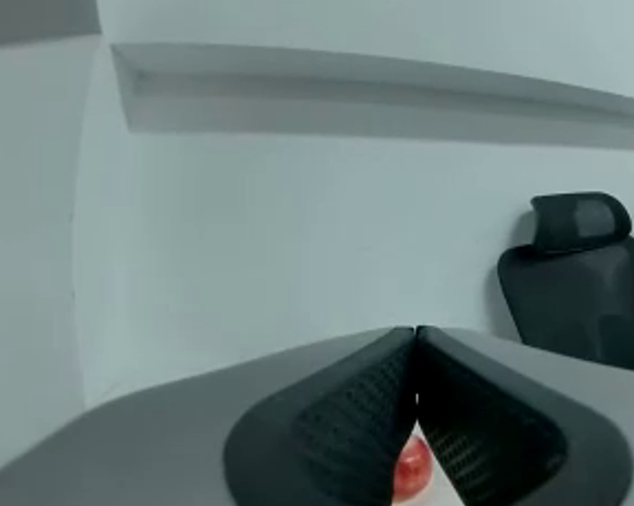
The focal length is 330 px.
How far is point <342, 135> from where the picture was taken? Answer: 84.2 centimeters
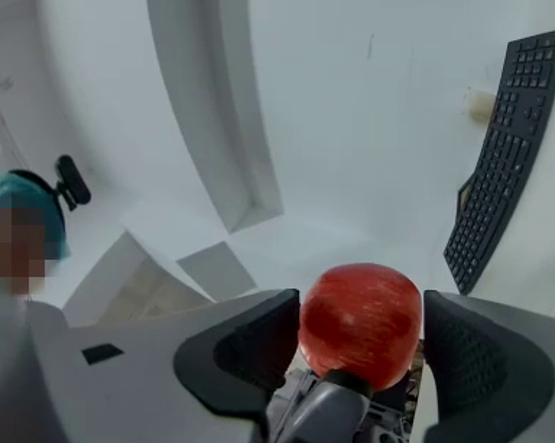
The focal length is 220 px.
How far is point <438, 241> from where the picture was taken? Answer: 57.7 centimeters
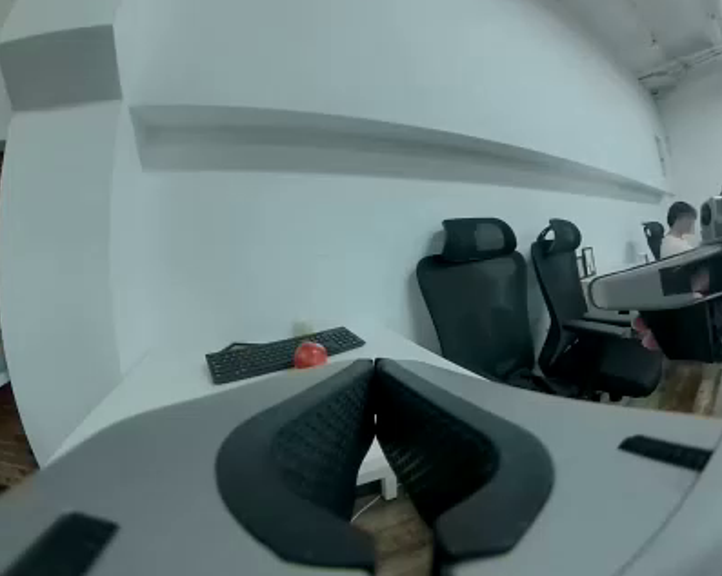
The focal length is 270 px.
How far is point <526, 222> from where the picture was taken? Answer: 134.2 centimeters
